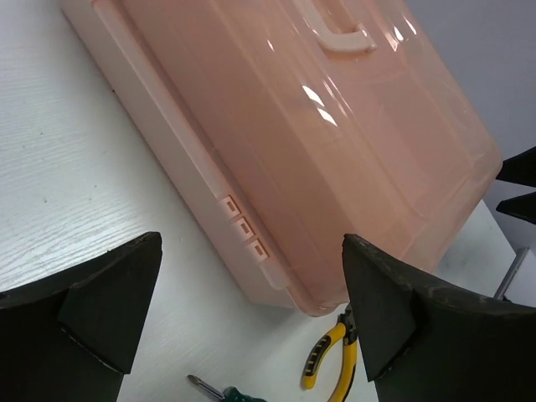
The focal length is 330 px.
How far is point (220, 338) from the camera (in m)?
0.325
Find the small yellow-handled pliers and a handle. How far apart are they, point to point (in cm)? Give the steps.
Small yellow-handled pliers: pixel (345, 330), depth ≈ 39.2 cm
Handle: pixel (322, 347), depth ≈ 36.8 cm
Gap in the image plane ≈ 3.3 cm
Depth gap = 39.2 - 36.8 = 2.4 cm
Distance = √(gap in the image plane² + depth gap²) = √(3.3² + 2.4²) = 4.1 cm
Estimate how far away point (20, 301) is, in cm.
7.2
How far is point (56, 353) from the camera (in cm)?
7.6
